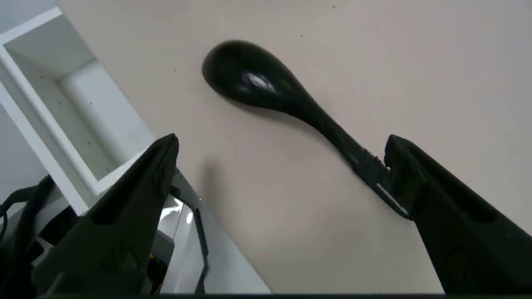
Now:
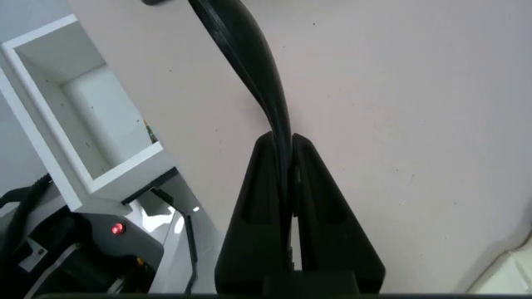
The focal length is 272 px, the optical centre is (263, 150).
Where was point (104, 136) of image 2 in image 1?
[105, 132]
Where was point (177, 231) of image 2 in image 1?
[187, 224]
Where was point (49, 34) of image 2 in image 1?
[38, 27]
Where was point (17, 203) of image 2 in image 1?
[24, 204]
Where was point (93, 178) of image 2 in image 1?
[97, 178]
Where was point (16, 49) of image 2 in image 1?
[5, 46]
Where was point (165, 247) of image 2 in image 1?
[175, 241]
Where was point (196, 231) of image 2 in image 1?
[205, 224]
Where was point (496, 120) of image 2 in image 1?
out of view
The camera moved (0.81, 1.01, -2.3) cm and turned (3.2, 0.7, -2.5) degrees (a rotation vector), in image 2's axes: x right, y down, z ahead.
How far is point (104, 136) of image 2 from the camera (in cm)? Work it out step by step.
Same point in image 1: (105, 132)
Lens distortion: small
Without the rotation = (105, 132) rotated by (-3.2, -0.7, 2.5) degrees = (102, 140)
Disparity in y = 140 - 136 = 4 px, too small to triangulate
Depth: about 60.3 cm
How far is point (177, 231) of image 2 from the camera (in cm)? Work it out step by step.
Same point in image 1: (187, 224)
Lens distortion: small
Without the rotation = (187, 224) rotated by (-3.2, -0.7, 2.5) degrees = (179, 237)
Disparity in y = 237 - 231 = 6 px, too small to triangulate
Depth: about 69.3 cm
